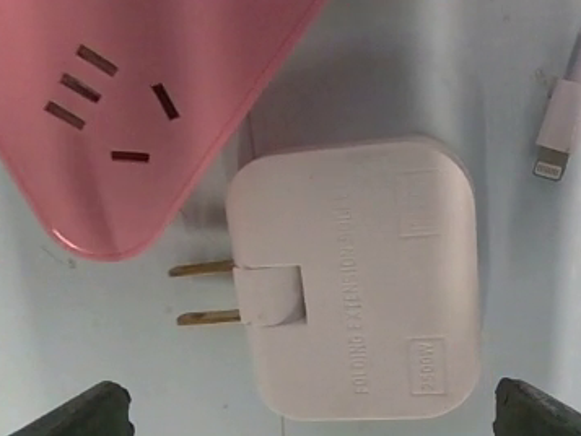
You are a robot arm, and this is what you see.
To keep the plug from colliding with the pink power strip, which sideways direction in the image should it not be moved, left or right? Format: JSON
Answer: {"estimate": "left"}
Which object has less sideways clearance from the picture's left border, the pink power strip or the plug? Format: JSON
Answer: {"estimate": "the pink power strip"}
If the photo is revealed on screen with a downward wipe, which of the plug or the pink power strip shows up first? Format: JSON
Answer: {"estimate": "the pink power strip"}
